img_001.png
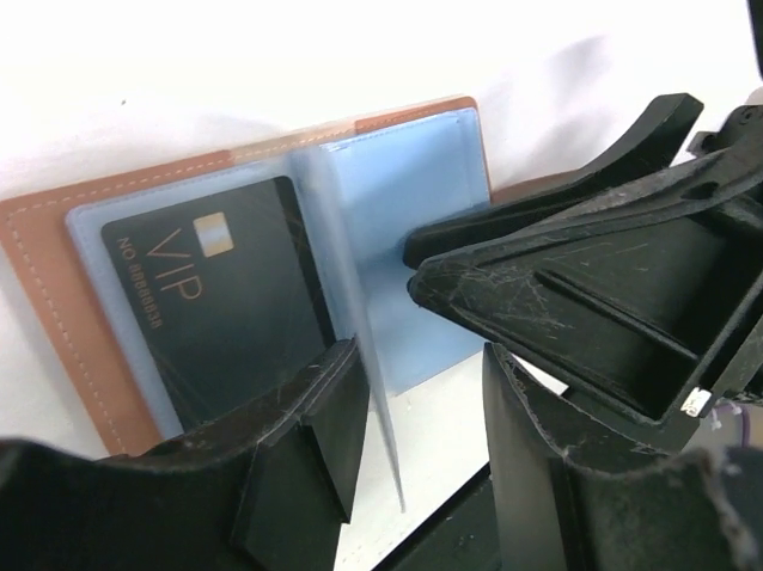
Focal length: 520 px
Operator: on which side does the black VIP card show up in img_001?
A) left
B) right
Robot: A
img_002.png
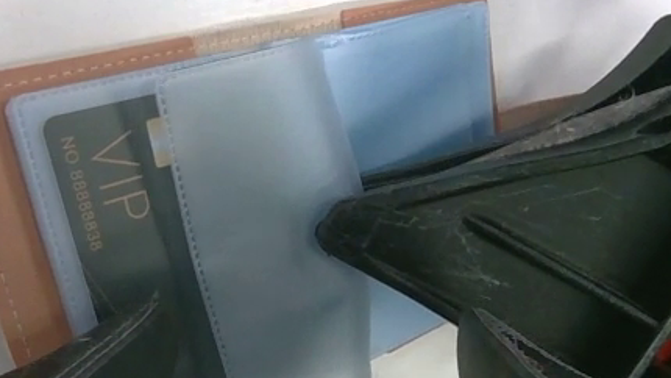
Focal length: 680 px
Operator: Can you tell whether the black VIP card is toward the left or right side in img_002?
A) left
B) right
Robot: A
